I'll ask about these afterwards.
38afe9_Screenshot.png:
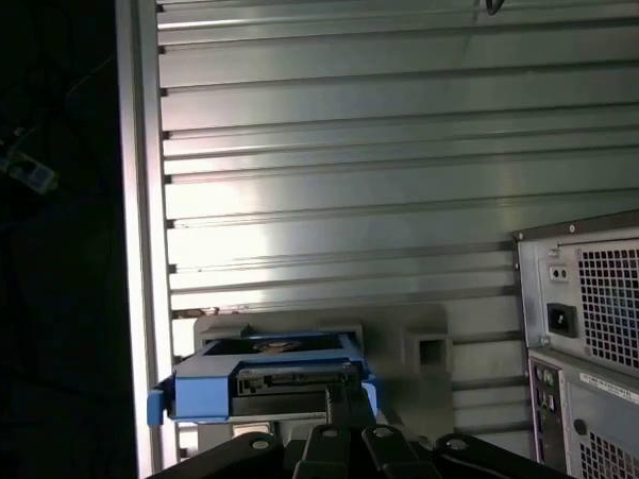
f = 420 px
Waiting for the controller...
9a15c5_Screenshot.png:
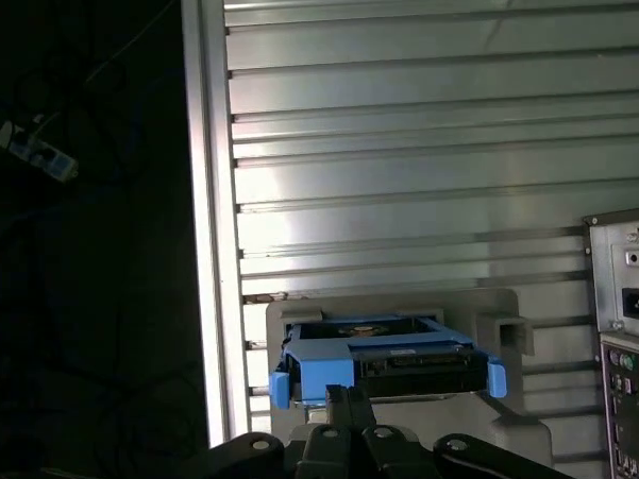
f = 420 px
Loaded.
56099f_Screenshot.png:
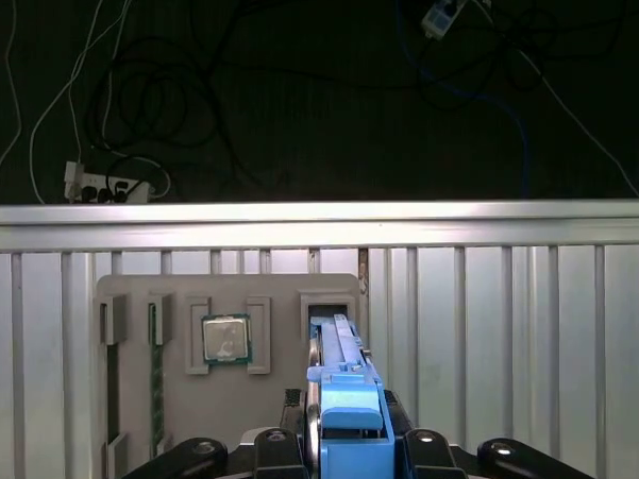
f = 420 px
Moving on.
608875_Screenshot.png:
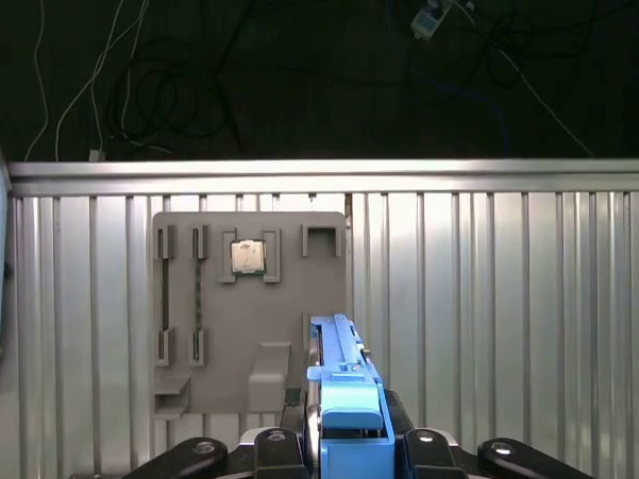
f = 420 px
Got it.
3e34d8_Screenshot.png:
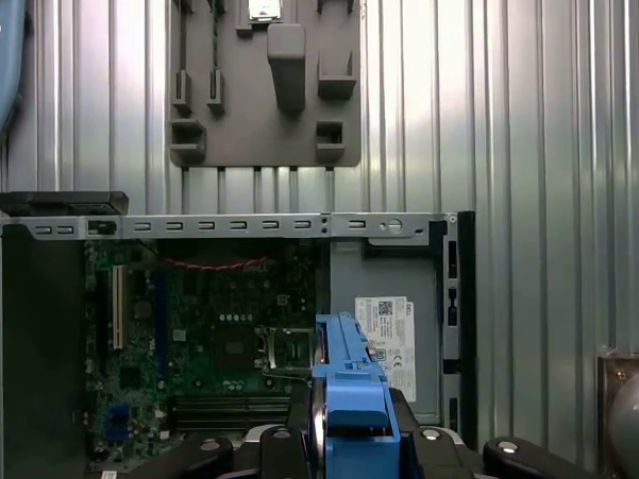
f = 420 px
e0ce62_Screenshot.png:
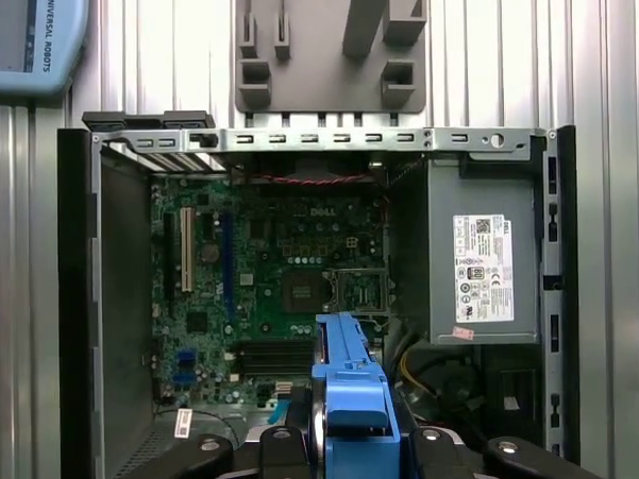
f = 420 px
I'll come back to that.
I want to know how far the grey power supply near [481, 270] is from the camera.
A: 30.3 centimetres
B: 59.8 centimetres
A: 30.3 centimetres

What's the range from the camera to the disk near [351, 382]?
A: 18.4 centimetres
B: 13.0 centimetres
B: 13.0 centimetres

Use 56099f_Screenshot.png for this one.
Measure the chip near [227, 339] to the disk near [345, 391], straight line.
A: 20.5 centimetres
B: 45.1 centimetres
A: 20.5 centimetres

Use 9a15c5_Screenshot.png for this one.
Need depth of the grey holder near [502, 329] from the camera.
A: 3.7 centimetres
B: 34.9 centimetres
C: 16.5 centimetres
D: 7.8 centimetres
B: 34.9 centimetres

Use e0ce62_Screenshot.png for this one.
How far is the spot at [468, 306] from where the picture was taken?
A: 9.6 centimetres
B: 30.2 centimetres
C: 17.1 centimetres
B: 30.2 centimetres

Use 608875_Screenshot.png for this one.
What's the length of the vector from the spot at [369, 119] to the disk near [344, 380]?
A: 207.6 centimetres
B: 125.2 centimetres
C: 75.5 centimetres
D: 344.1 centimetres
B: 125.2 centimetres

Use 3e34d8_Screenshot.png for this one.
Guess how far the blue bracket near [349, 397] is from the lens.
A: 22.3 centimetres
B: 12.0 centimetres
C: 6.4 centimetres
B: 12.0 centimetres

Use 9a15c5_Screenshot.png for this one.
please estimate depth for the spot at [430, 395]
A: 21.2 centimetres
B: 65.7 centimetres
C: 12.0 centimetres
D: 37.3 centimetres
A: 21.2 centimetres

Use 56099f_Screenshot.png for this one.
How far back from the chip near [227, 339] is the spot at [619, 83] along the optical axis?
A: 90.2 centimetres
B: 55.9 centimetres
A: 90.2 centimetres

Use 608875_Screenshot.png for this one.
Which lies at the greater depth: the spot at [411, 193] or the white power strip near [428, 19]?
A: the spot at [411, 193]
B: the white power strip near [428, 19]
B: the white power strip near [428, 19]

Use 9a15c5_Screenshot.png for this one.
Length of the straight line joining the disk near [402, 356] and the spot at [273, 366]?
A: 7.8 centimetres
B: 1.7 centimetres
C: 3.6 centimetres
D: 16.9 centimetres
D: 16.9 centimetres

